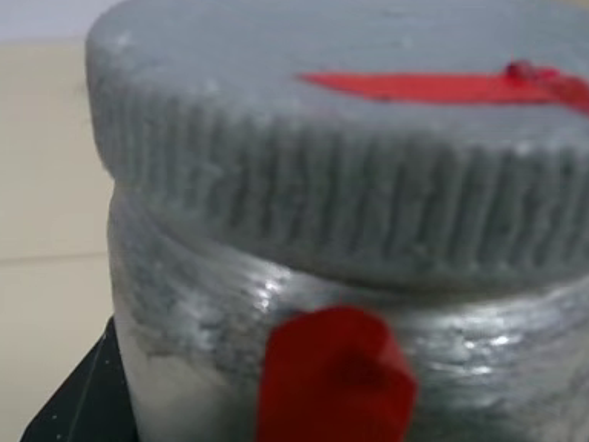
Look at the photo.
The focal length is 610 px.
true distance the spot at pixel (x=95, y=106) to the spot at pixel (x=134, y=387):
1.1 in
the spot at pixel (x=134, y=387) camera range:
2.3 in
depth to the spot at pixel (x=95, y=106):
2.2 in
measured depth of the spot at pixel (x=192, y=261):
2.1 in
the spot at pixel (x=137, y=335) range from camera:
2.2 in
